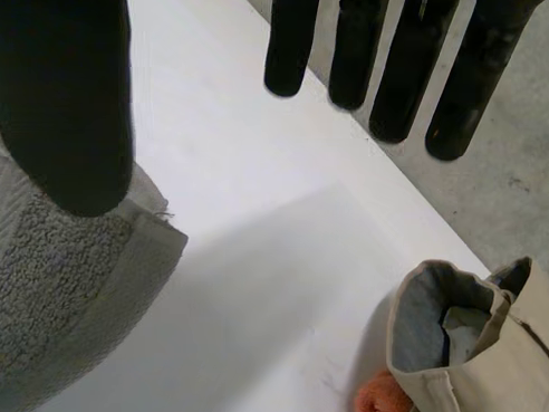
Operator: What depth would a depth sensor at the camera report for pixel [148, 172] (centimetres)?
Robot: roughly 33.0 cm
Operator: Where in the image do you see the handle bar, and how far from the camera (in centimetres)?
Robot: no handle bar in view
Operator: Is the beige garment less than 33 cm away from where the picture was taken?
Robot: yes
